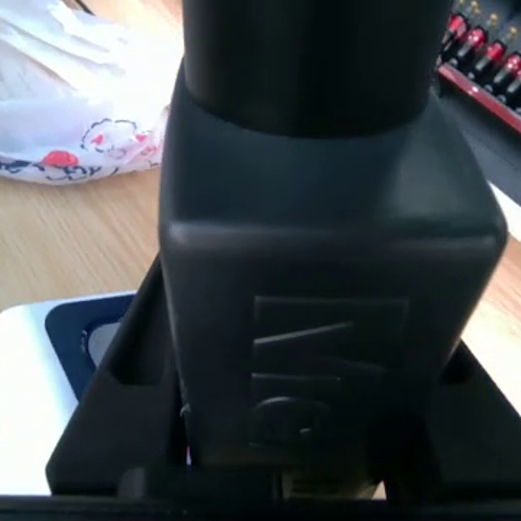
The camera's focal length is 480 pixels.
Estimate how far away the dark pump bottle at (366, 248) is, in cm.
5.1
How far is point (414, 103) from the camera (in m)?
0.057
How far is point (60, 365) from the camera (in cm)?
14.3
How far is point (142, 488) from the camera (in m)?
0.062
